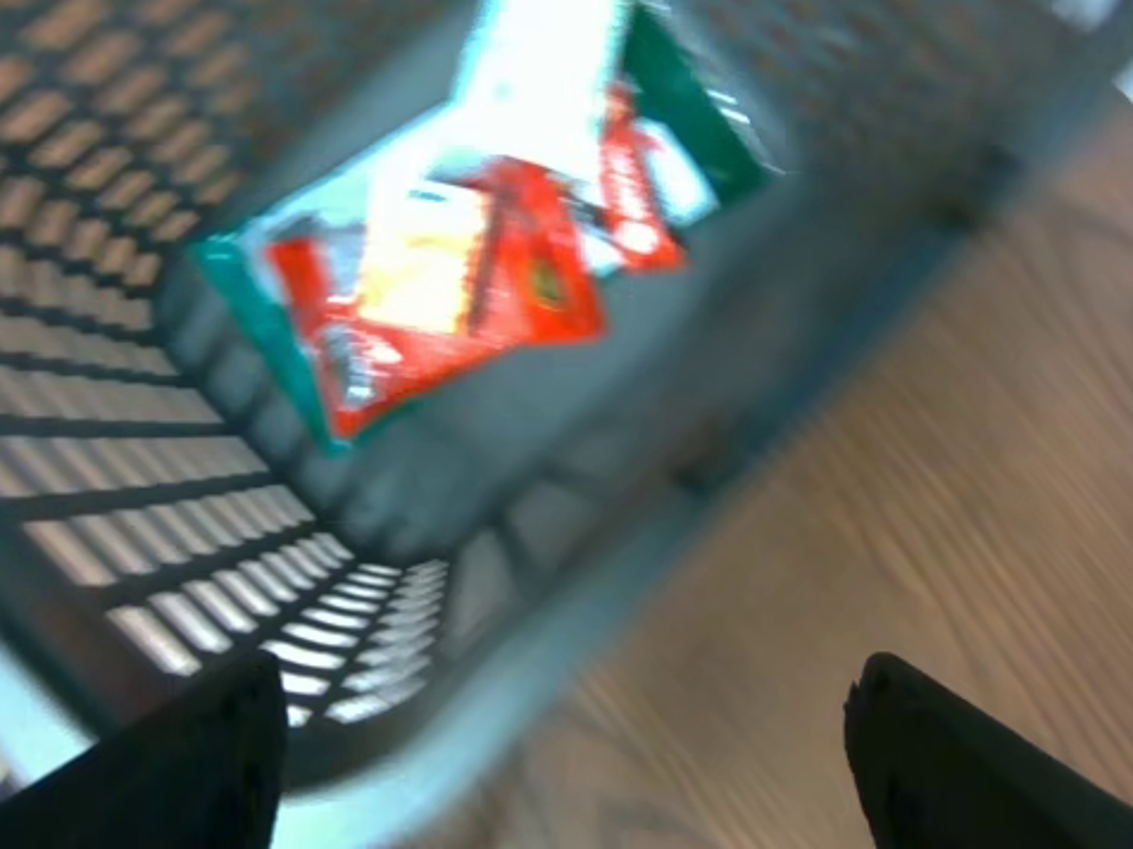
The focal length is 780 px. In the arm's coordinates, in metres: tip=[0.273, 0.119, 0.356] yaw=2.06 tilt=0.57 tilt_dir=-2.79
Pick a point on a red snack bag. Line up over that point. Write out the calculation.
Red snack bag: at (648, 246)
Spot straight below the gripper: (504, 546)
Gap right in the picture: about 0.077 m
Gap up in the picture: about 0.173 m
Picture right, in the arm's axes = (cos(yaw), sin(yaw)) = (cos(2.06), sin(2.06)) = (-0.470, 0.883)
Picture up, in the arm's axes = (-sin(yaw), cos(yaw)) = (-0.883, -0.470)
Move = gap right * picture right + gap up * picture up = 0.077 * (-0.470, 0.883) + 0.173 * (-0.883, -0.470) = (-0.189, -0.013) m
Goal = tip + move = (0.273, 0.119) + (-0.189, -0.013) = (0.084, 0.106) m
Length of the move = sqrt((-0.189)^2 + (-0.013)^2) = 0.189 m
Lined up already (within 0.02 m)? 0.189 >= 0.02, so no
